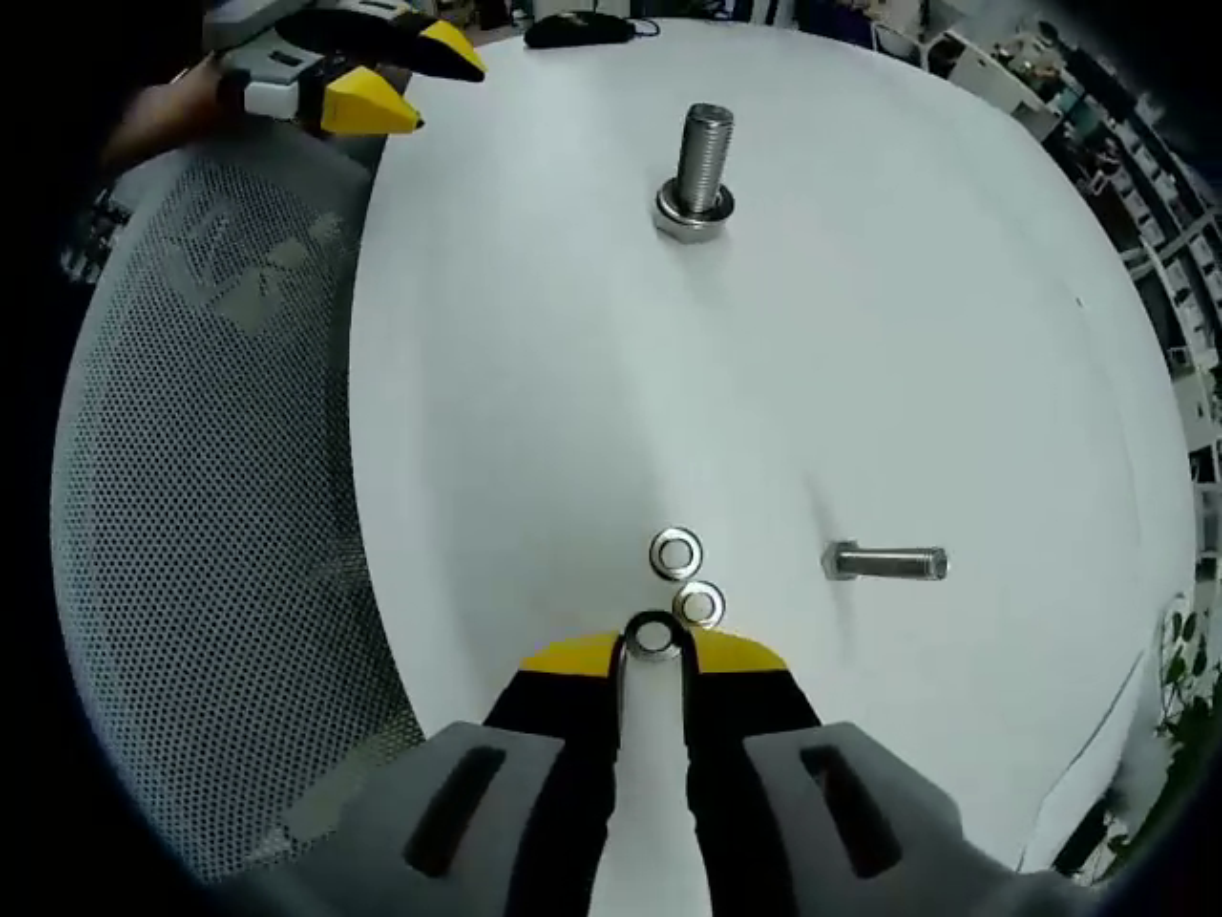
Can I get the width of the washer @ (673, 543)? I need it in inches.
0.7 inches
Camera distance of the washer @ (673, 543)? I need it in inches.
5.7 inches
